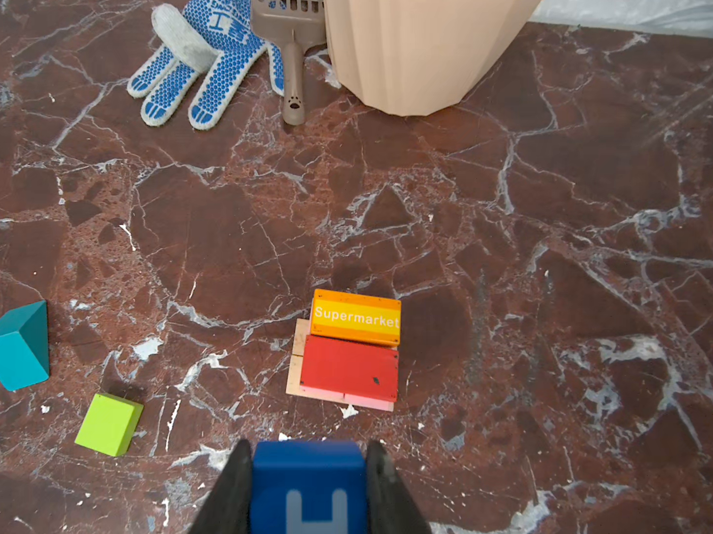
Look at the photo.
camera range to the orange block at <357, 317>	21.8 cm
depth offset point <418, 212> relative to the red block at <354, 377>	9.7 cm
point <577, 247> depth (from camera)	31.7 cm
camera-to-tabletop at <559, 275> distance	30.6 cm
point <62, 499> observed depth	19.2 cm
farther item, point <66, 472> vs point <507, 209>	point <507, 209>
